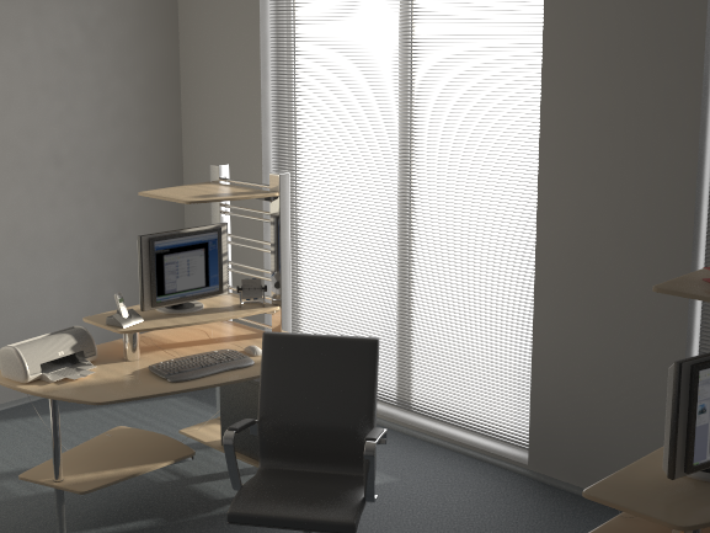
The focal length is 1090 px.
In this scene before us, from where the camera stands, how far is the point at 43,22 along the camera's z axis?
20.8 ft

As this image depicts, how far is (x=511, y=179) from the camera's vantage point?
18.3ft

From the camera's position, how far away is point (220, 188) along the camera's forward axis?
5.53 meters

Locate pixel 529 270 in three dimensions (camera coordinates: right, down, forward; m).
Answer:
(0.90, 0.02, 5.75)

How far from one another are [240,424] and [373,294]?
7.77 ft

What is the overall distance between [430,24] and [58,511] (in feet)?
10.4

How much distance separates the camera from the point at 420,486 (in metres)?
5.58

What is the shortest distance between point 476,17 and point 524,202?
0.97m

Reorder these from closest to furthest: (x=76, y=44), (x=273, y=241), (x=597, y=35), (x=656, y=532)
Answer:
1. (x=656, y=532)
2. (x=597, y=35)
3. (x=273, y=241)
4. (x=76, y=44)

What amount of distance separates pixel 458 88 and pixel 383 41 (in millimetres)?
510

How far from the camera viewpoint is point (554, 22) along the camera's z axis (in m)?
5.19

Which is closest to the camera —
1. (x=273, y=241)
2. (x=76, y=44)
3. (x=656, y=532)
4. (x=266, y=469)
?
(x=656, y=532)

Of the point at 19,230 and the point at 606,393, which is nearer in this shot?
the point at 606,393

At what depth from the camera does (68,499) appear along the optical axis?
536 cm

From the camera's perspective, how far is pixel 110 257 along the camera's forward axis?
698cm

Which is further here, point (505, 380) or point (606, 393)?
point (505, 380)

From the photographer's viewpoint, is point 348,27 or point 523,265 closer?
point 523,265

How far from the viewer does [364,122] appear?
250 inches

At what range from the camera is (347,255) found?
254 inches

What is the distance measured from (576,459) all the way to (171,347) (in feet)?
6.81

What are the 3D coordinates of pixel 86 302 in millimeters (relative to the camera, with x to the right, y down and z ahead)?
(-1722, 231, 6902)

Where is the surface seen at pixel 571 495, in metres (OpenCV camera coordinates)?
(1.06, 1.12, 5.51)

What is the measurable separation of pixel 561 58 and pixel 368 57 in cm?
140
